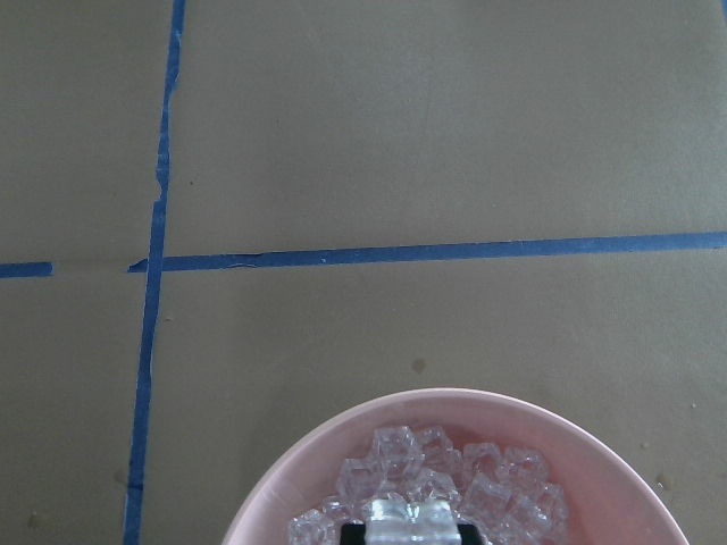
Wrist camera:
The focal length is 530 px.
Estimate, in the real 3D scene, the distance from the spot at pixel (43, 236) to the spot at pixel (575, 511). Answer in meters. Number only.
0.373

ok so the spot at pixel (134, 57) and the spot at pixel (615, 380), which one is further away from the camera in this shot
spot at pixel (134, 57)

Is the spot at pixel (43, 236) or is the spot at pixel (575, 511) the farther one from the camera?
spot at pixel (43, 236)

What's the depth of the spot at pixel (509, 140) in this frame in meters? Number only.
0.357

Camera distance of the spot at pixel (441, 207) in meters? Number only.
0.349

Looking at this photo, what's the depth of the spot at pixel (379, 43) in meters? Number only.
0.383

